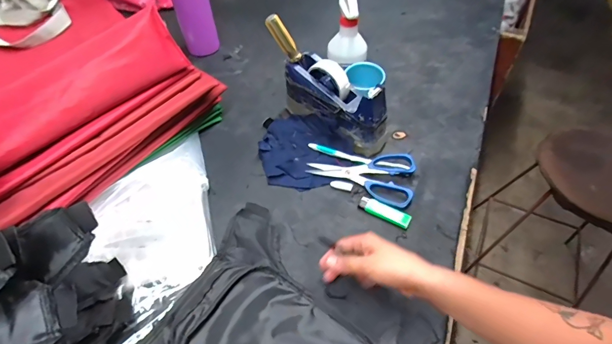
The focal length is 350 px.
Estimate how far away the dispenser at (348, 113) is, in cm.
62.1
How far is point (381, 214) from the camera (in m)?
0.531
